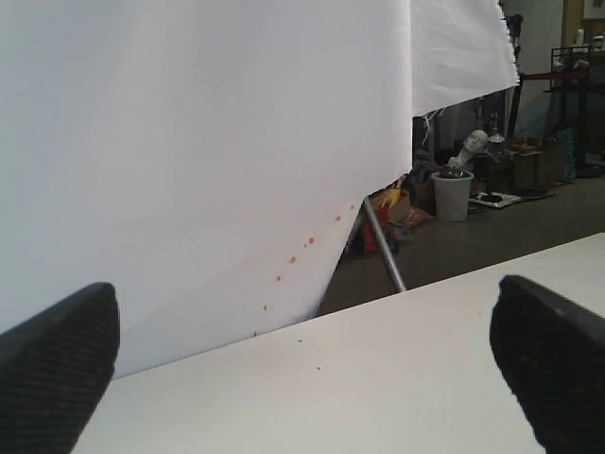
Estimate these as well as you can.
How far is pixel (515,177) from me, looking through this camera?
Approximately 396.4 centimetres.

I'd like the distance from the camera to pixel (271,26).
Approximately 37.2 centimetres.

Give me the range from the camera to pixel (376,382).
Approximately 40.2 centimetres.

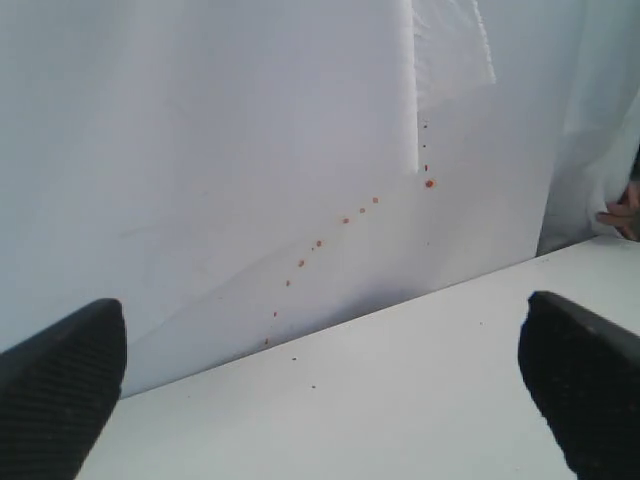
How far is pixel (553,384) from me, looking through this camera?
Approximately 9.5 centimetres.

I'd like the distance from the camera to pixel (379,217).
Approximately 50.9 centimetres.

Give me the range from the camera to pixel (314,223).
Approximately 46.5 centimetres.

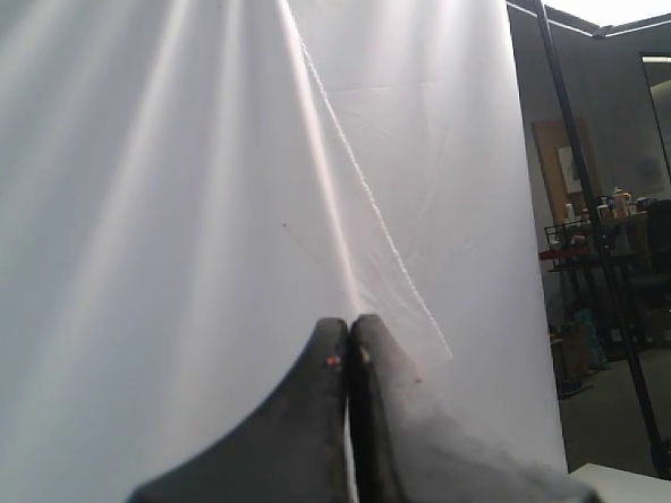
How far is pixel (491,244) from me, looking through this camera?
Approximately 79.1 centimetres.

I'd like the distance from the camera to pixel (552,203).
Approximately 614.8 centimetres.

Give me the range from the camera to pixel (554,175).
Approximately 613.6 centimetres.

